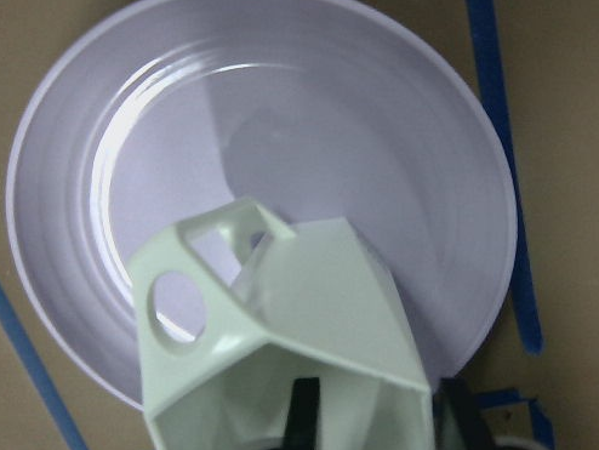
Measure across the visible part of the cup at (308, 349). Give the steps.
Real span ≈ 7.7 cm
Endpoints: (140, 368), (413, 338)
Span in pixels = √((413 − 140)² + (368 − 338)²) = 275 px
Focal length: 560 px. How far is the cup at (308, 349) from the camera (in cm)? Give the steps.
Distance = focal length × real span / span in pixels = 560 × 7.7 / 275 = 15.7 cm
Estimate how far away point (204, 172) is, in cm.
23.2
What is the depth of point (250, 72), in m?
0.215
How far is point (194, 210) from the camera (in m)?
0.239
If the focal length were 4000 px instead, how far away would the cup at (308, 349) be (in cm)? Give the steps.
Distance = focal length × real span / span in pixels = 4000 × 7.7 / 275 = 112.0 cm
